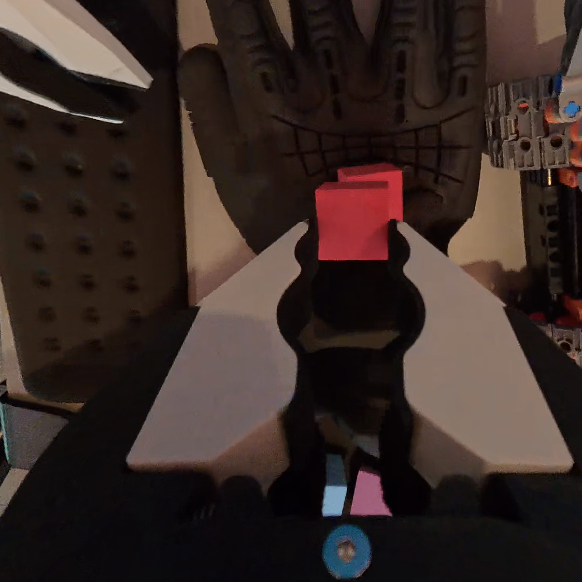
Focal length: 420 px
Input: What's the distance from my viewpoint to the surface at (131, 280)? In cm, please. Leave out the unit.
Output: 25.6
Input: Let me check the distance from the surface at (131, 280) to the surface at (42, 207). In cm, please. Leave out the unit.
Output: 5.7
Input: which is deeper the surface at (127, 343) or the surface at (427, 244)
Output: surface at (127, 343)
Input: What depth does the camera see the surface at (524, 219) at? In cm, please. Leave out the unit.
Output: 21.5
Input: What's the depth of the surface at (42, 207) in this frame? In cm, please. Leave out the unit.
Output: 24.2
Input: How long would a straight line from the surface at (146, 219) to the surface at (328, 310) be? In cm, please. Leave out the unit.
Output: 11.0
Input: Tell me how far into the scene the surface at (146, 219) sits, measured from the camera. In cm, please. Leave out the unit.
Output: 23.9
